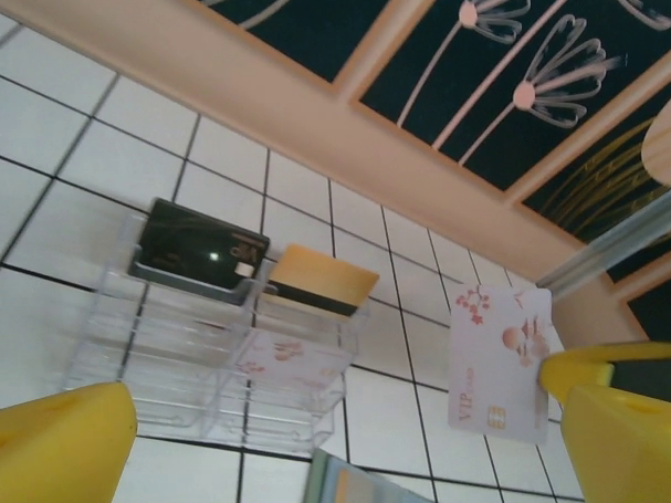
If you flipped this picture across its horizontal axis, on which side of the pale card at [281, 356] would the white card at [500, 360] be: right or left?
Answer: right
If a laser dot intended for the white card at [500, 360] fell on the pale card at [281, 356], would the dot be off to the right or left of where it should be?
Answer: left
